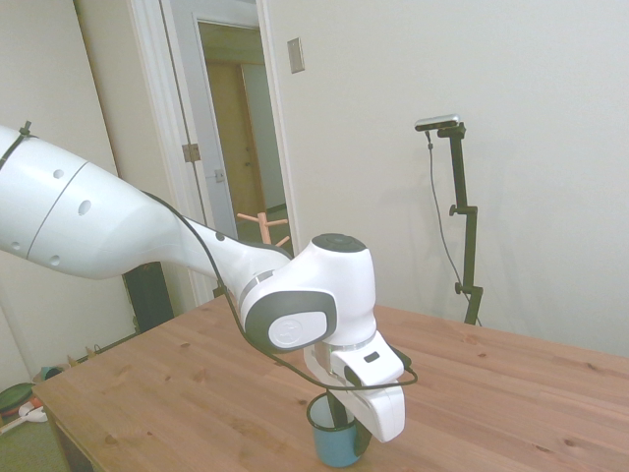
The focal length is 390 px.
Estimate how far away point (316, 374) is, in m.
0.610
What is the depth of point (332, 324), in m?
0.465
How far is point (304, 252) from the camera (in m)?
0.477
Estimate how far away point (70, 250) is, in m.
0.347
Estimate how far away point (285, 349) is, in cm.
45.2
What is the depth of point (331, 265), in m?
0.458
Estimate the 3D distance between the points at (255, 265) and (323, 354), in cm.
14.9
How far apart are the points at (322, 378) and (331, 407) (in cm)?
5.8
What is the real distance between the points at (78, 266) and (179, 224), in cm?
13.3
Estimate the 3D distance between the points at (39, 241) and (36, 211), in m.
0.026
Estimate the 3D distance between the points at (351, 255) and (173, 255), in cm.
22.3
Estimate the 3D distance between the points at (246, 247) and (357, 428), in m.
0.303
